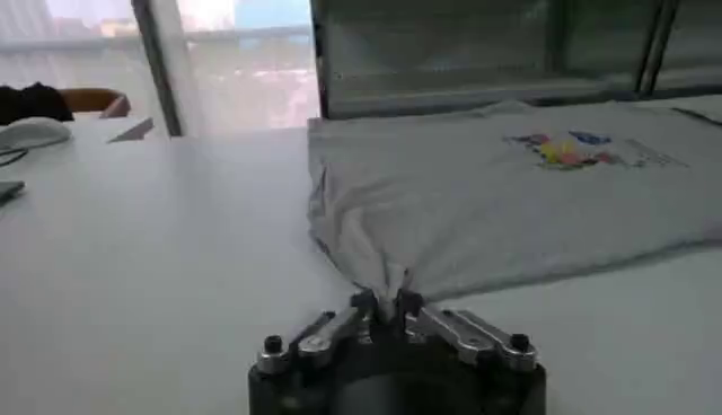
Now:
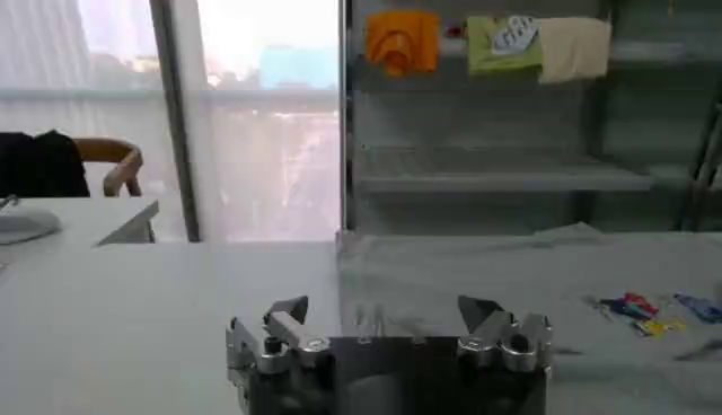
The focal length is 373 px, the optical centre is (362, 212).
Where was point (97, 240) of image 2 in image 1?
[106, 140]
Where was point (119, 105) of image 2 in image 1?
[97, 54]
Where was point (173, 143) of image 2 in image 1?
[156, 90]
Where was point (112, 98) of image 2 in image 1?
[89, 47]
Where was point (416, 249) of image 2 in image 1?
[373, 126]
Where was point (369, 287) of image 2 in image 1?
[331, 145]
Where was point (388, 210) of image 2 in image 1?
hidden
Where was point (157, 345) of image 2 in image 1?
[169, 181]
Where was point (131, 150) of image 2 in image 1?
[117, 97]
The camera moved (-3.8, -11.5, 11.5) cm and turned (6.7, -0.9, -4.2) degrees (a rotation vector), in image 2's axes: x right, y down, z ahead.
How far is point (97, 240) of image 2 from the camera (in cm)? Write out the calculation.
Match in image 1: (106, 140)
Lens distortion: small
With the camera's turn undone = (106, 140) rotated by (-6.7, 0.9, 4.2) degrees = (123, 167)
Shift in y = 167 - 240 = -73 px
Pixels from centre = 167 - 212 = -45 px
Depth = (focal length · move down - pixels from centre · move ahead) / shift = (373 · (-11.5) - (-45) · 11.5) / (-73) = (-4289.5 - (-517.5)) / (-73) = -3772 / (-73) = 51.7 cm
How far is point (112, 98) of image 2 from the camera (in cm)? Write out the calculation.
Match in image 1: (89, 47)
Lens distortion: small
With the camera's turn undone = (89, 47) rotated by (-6.7, 0.9, 4.2) degrees = (120, 80)
Shift in y = 80 - 98 = -18 px
Pixels from centre = 80 - 212 = -132 px
Depth = (focal length · move down - pixels from centre · move ahead) / shift = (373 · (-11.5) - (-132) · 11.5) / (-18) = (-4289.5 - (-1518)) / (-18) = -2771.5 / (-18) = 154.0 cm
